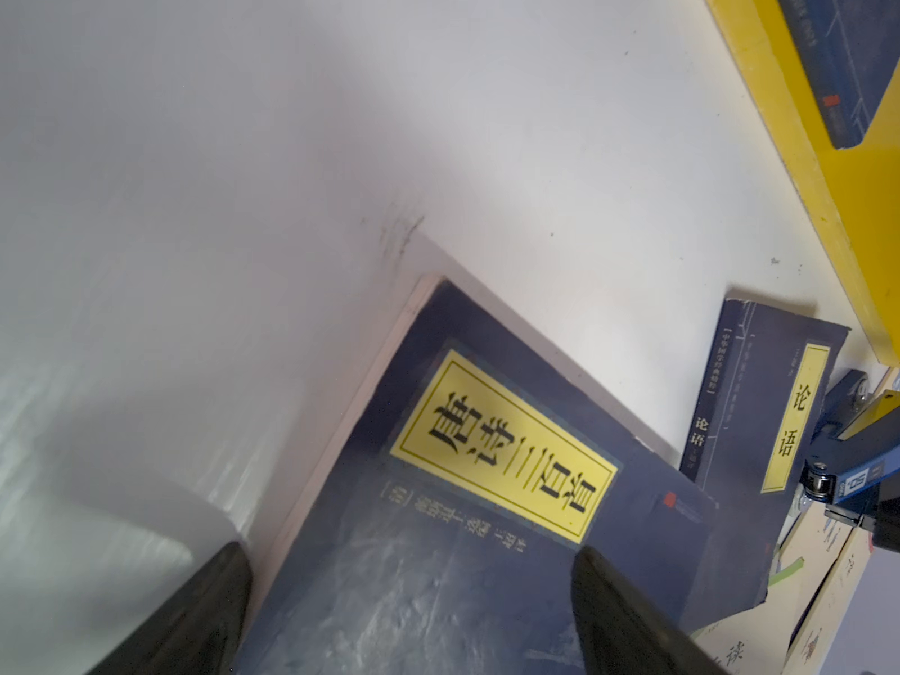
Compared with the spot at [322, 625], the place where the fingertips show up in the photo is higher.
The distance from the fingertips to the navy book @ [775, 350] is 0.24 metres.
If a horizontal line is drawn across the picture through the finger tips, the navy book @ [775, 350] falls above it.
